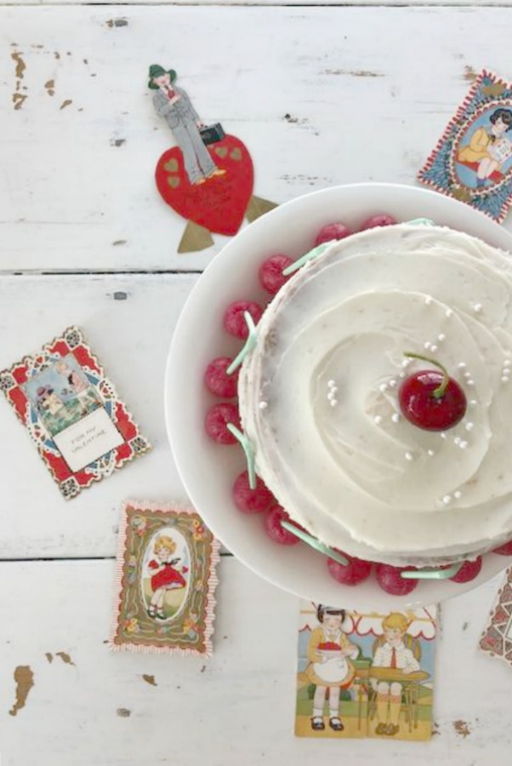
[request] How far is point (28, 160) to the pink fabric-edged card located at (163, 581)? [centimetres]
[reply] 24.6
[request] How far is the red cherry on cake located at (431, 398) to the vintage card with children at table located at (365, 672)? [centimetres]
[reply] 23.0
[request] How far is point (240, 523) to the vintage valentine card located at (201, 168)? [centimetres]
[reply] 21.0
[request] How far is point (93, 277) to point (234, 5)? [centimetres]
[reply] 17.2
